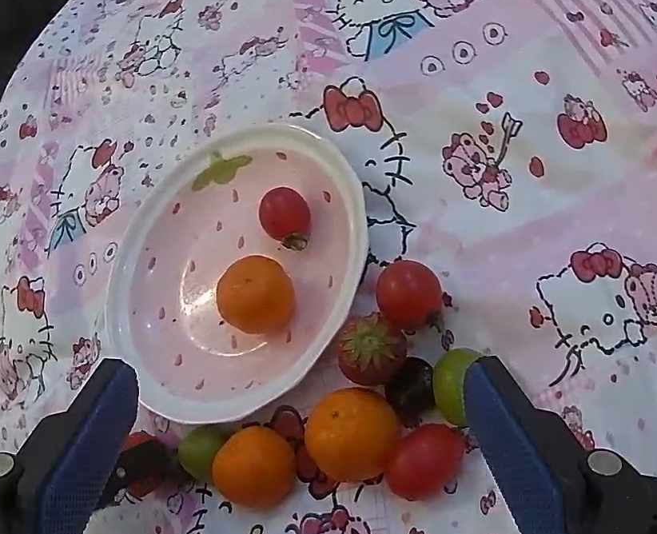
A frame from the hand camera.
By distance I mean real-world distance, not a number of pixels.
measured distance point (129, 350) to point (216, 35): 303 millimeters
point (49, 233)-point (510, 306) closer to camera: point (510, 306)
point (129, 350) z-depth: 310 millimeters
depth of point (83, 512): 80 millimeters
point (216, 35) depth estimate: 426 millimeters
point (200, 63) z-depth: 419 millimeters
